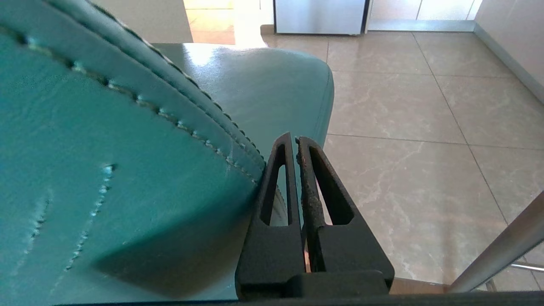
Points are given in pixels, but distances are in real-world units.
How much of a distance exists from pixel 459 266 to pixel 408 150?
1.602ft

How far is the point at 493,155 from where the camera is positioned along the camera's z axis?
107.6cm

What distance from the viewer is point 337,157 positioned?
1124 mm

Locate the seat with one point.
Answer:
(272, 85)

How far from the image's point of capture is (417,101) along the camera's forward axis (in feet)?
4.52

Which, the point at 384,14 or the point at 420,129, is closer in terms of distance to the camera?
the point at 420,129

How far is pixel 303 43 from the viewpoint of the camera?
6.523 ft

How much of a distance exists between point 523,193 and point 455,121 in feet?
1.37

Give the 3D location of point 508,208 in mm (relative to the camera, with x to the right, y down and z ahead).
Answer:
(779, 182, 902)

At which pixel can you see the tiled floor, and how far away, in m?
(404,128), 1.231 m

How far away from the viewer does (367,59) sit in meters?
1.75

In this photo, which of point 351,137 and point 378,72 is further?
point 378,72

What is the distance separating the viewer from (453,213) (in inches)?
35.36

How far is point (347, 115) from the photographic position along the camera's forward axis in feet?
4.35

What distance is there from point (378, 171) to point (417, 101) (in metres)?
0.57

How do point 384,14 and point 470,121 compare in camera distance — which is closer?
point 470,121

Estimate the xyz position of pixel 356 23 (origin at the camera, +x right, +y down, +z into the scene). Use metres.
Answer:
(0.578, -0.927, 1.936)

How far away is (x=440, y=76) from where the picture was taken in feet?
5.06

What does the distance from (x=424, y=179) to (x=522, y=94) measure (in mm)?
865
